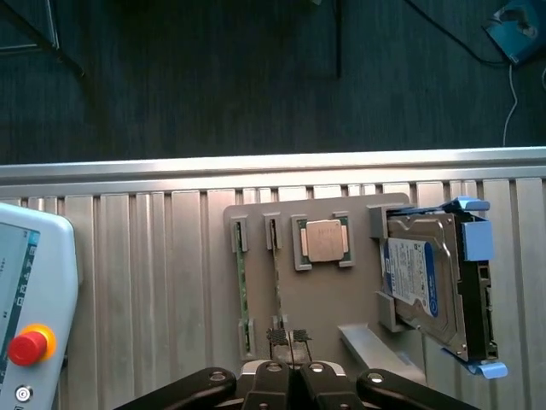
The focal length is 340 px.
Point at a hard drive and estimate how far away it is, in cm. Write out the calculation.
Position in the image: (437, 279)
Edges: (433, 213), (442, 346)
Size in the image = sqrt((442 - 433)^2 + (346 - 213)^2) = 133 px
Actual size ≈ 10.1 cm
Depth = focal length * actual size / size in the image = 340 * 10.1 / 133 = 25.8 cm
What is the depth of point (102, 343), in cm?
36.5
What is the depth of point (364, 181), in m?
0.386
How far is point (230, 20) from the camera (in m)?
1.279
